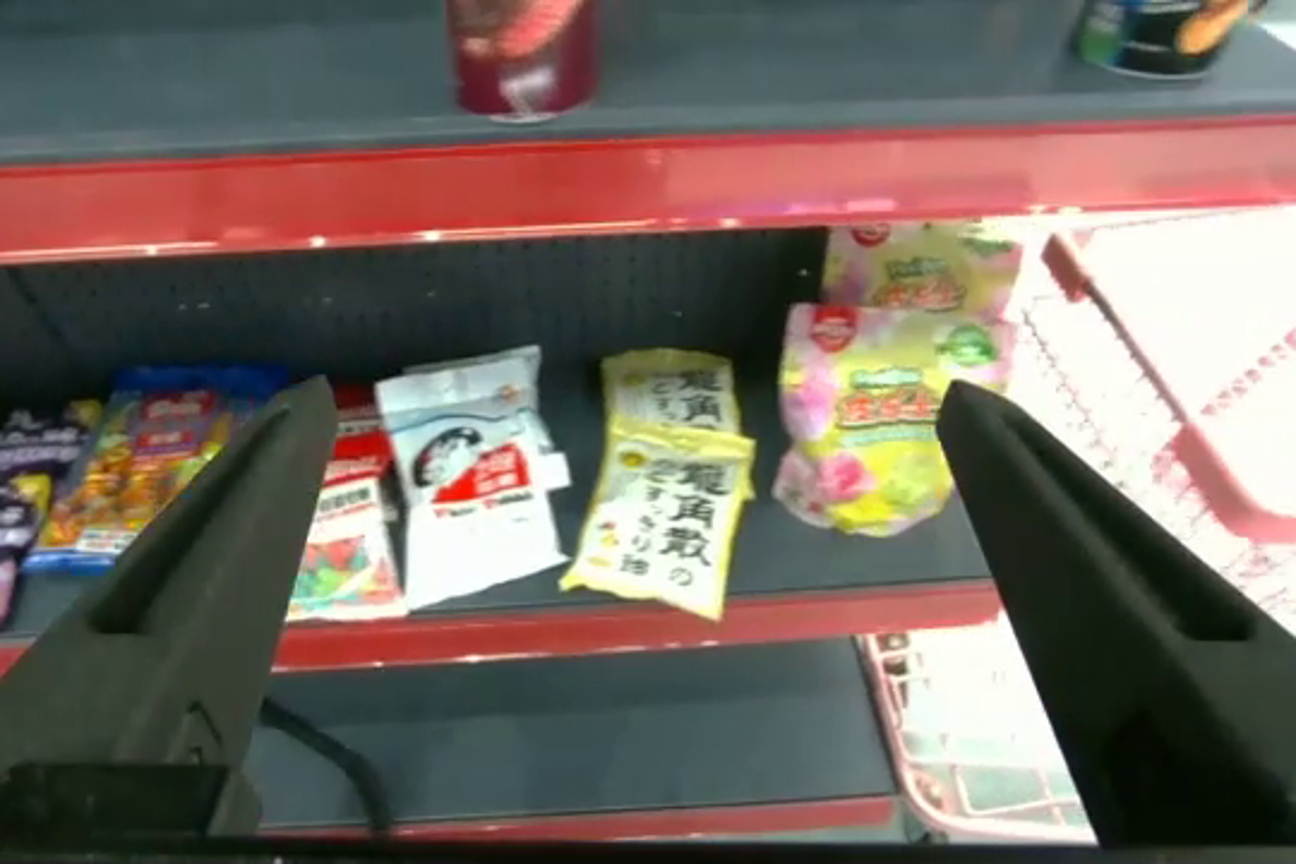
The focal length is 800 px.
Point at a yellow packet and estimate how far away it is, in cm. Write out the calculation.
Position in the image: (658, 536)
Edges: (593, 500), (736, 529)
Size in pixels = √((736 - 593)² + (529 - 500)²) = 146 px
True size ≈ 12.5 cm
Depth = focal length × true size / size in pixels = 800 × 12.5 / 146 = 68.5 cm
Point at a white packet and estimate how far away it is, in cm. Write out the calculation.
Position in the image: (483, 541)
Edges: (403, 493), (536, 468)
Size in pixels = √((536 - 403)² + (493 - 468)²) = 135 px
True size ≈ 11.6 cm
Depth = focal length × true size / size in pixels = 800 × 11.6 / 135 = 68.7 cm
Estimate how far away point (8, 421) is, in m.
0.79
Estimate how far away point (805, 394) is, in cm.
62.8
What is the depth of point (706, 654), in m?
1.03
